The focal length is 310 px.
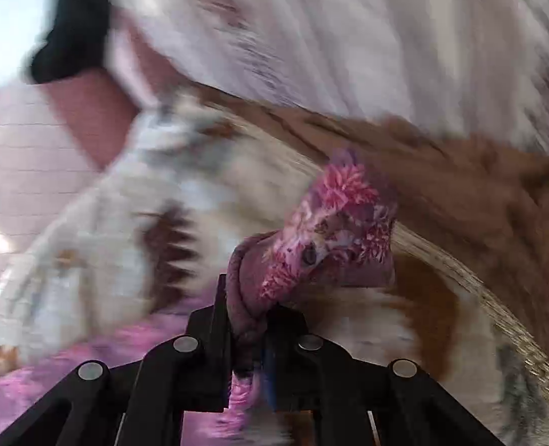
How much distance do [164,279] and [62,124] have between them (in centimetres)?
30.7

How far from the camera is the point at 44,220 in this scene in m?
0.355

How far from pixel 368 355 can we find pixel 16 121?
488mm

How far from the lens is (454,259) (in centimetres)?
15.3

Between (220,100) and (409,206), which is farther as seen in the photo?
(220,100)

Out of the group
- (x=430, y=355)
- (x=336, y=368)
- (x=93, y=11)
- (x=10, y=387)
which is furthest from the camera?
(x=93, y=11)

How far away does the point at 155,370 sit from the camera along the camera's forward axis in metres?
0.065

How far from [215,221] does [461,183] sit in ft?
0.560

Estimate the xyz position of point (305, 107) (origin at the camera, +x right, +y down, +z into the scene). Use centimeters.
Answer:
(2.9, -10.0, 25.5)

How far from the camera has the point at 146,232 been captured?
0.249m

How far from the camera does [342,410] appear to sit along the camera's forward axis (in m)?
0.056

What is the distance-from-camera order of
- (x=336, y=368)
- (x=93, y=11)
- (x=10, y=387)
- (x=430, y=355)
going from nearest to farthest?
(x=336, y=368) → (x=430, y=355) → (x=10, y=387) → (x=93, y=11)

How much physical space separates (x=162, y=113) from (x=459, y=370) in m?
0.427

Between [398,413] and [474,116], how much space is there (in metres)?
0.149

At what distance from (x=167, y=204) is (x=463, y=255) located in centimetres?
23.1

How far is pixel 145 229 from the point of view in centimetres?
25.2

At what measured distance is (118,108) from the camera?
1.290ft

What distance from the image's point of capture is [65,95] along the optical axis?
340 millimetres

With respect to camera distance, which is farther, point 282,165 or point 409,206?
point 282,165

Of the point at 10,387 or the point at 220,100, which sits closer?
the point at 10,387

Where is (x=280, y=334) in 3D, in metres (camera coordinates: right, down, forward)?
(0.002, 0.032, 0.086)

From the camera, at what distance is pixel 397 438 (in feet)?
0.176

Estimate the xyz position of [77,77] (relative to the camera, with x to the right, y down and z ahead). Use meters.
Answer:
(-0.284, -0.211, 0.350)
